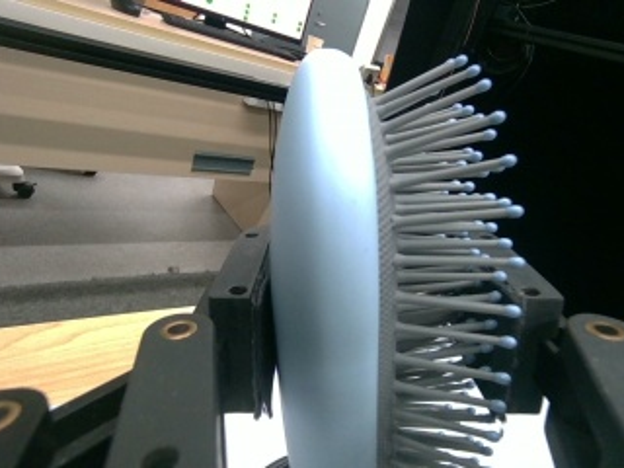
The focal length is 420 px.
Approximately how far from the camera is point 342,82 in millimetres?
83

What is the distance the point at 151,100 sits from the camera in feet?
3.874

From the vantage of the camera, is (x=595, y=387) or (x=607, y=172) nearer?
(x=595, y=387)

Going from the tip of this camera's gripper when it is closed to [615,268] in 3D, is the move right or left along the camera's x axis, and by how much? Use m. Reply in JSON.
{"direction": "right", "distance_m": 0.734}

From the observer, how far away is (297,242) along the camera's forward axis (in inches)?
2.98

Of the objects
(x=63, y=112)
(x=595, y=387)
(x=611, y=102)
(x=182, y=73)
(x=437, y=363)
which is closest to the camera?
(x=595, y=387)

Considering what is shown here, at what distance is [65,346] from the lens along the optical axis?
304 millimetres

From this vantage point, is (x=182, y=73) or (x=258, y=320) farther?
(x=182, y=73)

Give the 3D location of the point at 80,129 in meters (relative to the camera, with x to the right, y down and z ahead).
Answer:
(-0.619, -0.280, 1.143)

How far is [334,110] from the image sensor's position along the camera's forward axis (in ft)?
0.256

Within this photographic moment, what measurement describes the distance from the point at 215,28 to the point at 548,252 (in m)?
1.270

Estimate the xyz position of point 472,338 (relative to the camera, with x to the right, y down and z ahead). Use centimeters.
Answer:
(3.1, 2.0, 8.1)

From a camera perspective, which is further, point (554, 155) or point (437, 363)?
point (554, 155)

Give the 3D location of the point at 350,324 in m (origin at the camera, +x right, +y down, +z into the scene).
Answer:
(0.007, 0.016, 0.072)

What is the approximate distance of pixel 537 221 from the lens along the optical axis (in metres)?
1.179

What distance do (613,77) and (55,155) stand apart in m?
1.435

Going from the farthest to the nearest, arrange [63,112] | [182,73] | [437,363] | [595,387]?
[63,112]
[182,73]
[437,363]
[595,387]

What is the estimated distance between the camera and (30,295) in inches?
46.25

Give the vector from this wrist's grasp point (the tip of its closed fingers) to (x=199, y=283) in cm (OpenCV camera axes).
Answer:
(-38.9, 16.1, 132.3)

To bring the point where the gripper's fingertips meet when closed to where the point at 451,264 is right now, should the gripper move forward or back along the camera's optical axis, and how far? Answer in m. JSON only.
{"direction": "back", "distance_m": 0.027}

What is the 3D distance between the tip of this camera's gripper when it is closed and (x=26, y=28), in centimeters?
86.3

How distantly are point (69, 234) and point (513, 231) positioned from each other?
1443 mm

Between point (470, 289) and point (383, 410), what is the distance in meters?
0.032

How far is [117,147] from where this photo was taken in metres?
1.215

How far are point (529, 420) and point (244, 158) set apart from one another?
1.222m

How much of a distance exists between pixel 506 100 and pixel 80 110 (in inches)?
47.02

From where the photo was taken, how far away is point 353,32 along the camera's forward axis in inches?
188.61
